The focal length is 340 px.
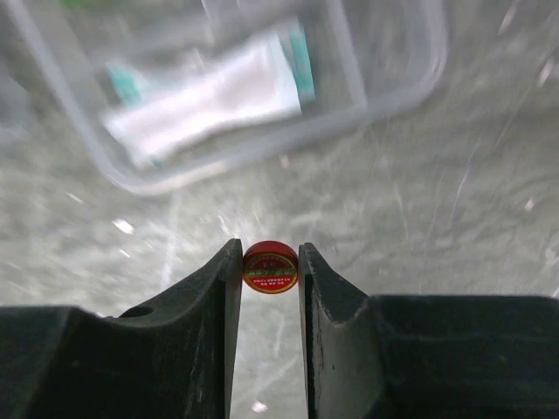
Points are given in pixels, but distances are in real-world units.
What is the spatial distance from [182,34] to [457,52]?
0.126 meters

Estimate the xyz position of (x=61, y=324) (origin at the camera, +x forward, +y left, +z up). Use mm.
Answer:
(34, 22, -12)

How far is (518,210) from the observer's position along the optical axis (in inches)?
7.27

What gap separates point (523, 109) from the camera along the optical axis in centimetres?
16.5

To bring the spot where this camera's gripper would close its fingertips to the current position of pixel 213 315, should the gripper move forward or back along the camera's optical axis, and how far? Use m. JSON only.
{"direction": "back", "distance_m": 0.065}

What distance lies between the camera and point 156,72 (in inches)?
6.33

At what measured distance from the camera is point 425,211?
0.186 m

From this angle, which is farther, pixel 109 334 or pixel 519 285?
pixel 519 285

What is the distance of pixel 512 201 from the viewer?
0.183 m

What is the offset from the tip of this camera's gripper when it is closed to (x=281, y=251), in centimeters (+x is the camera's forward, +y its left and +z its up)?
(-0.8, -0.1, -0.2)

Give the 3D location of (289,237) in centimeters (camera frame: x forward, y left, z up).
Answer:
(19.3, -0.2, -1.7)

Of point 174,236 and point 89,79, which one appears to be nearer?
point 89,79

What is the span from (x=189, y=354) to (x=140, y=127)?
122 millimetres

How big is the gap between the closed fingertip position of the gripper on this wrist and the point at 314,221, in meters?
0.044

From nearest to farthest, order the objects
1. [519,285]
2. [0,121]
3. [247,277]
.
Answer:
[247,277] < [0,121] < [519,285]

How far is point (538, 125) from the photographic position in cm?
16.8

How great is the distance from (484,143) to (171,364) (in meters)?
0.176

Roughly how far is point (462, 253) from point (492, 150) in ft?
0.196

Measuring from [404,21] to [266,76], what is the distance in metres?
0.068

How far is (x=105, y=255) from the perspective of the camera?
19.9 cm

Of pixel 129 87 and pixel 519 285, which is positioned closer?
pixel 129 87

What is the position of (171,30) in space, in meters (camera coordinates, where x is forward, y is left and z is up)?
(0.154, 0.052, 0.080)

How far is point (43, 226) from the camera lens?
193 mm

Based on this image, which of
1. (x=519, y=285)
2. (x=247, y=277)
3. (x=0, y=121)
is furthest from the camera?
(x=519, y=285)

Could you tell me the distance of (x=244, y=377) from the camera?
0.767ft

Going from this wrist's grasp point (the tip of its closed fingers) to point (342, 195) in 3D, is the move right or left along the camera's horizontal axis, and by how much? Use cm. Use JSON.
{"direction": "right", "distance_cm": 3.3}
